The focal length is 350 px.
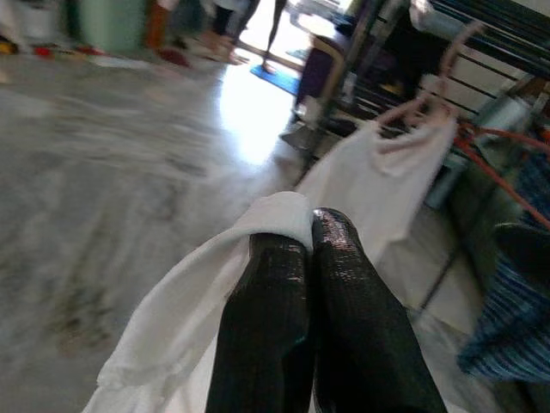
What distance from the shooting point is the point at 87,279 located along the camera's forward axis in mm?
891

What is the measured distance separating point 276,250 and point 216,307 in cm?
4.8

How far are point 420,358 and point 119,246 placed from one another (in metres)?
1.050

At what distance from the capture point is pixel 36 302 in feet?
2.685

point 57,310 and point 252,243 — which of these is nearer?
point 252,243

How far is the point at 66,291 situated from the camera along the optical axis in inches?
33.72

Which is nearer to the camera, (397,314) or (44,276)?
(397,314)

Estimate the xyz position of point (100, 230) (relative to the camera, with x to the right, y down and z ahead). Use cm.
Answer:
(-52.0, 7.1, 100.1)

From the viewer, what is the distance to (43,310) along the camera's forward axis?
81.2cm

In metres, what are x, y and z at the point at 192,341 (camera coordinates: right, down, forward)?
(-0.029, 0.045, 0.115)

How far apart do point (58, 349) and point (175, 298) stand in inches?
33.91

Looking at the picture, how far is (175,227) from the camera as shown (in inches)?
43.87

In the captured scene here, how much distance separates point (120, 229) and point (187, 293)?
1.026 meters

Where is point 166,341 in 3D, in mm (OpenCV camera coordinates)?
(-36, 43, 110)

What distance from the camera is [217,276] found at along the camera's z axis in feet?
0.323

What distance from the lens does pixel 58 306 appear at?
828mm

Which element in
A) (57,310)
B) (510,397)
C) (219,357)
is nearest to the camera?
(219,357)

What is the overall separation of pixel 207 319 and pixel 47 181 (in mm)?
1170

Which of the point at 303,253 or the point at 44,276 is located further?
the point at 44,276

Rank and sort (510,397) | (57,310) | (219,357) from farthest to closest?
(510,397) → (57,310) → (219,357)

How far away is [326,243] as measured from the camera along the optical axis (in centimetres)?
7.4

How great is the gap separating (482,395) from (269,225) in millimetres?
1314

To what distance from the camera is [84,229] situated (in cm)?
98.1
